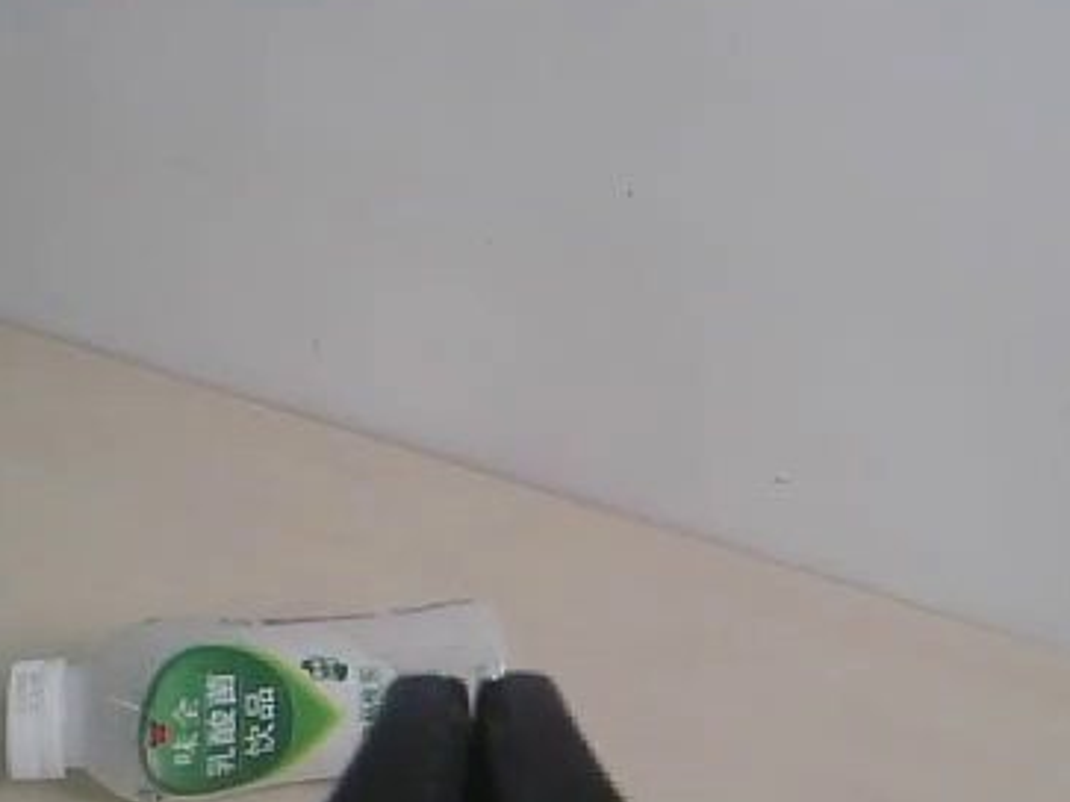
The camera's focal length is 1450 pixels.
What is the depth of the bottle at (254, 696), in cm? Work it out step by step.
Actual size ≈ 5.5 cm
Endpoints: (250, 620), (260, 782)
Apparent size = sqrt((260 - 250)^2 + (782 - 620)^2) = 162 px
Distance = focal length * actual size / apparent size = 1450 * 5.5 / 162 = 49.2 cm
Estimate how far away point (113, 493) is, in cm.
69.5
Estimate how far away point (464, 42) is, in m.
0.653
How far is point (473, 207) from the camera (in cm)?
68.9
